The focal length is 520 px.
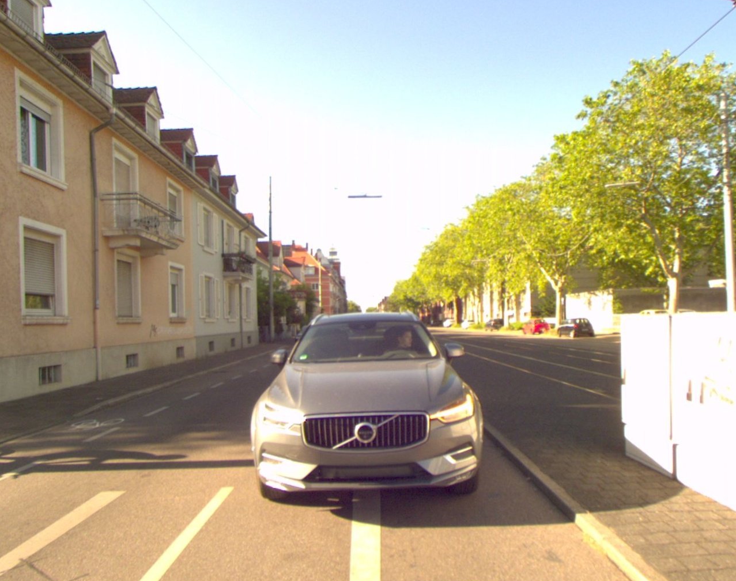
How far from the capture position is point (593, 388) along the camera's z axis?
10.8 m

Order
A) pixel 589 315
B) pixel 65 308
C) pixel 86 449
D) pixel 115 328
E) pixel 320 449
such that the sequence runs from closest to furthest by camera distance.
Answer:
pixel 320 449 → pixel 86 449 → pixel 65 308 → pixel 115 328 → pixel 589 315

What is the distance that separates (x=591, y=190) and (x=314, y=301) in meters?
44.1

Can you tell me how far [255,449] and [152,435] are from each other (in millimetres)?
5019

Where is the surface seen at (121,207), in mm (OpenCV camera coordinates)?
(-7623, -2511, 16227)

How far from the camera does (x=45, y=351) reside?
1165 centimetres

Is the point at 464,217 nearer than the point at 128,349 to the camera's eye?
No

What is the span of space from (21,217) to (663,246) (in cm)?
3331

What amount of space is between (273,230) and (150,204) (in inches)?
945

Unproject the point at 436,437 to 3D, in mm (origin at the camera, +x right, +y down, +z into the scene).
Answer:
(490, 1084, 3798)

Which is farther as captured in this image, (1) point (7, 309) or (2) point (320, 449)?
(1) point (7, 309)

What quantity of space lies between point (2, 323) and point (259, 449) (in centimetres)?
915

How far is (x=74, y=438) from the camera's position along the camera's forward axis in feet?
26.3

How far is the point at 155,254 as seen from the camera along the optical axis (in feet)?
55.4

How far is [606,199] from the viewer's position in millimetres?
27731

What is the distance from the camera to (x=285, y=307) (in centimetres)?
3851

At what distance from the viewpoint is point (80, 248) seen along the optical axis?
1345 centimetres

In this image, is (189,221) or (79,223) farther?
(189,221)

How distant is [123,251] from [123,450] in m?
9.58

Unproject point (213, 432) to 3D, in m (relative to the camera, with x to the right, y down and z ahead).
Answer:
(-2.48, 2.28, 8.18)

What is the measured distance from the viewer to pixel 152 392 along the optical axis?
12509mm

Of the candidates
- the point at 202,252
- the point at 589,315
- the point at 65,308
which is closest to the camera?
the point at 65,308

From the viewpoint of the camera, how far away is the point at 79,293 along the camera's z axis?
519 inches
